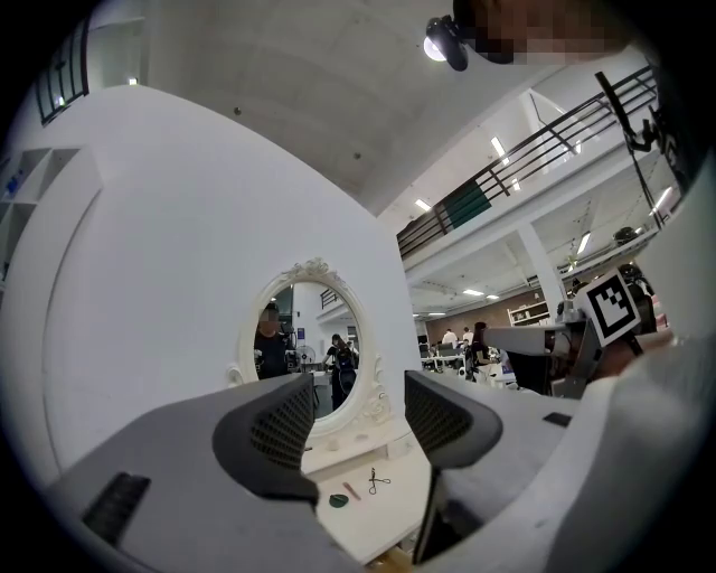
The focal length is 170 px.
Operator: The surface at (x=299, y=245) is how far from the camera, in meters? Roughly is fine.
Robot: The depth is 0.8 meters.
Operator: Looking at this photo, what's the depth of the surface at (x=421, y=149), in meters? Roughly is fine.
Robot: Roughly 3.3 meters.
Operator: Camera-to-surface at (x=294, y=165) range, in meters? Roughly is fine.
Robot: The depth is 1.0 meters.
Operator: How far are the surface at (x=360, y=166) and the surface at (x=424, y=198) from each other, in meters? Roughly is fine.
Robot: ~2.3 meters
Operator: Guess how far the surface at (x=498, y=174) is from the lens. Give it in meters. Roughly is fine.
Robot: About 2.1 meters from the camera.
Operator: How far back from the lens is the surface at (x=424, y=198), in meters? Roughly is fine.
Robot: Estimated at 5.0 meters.
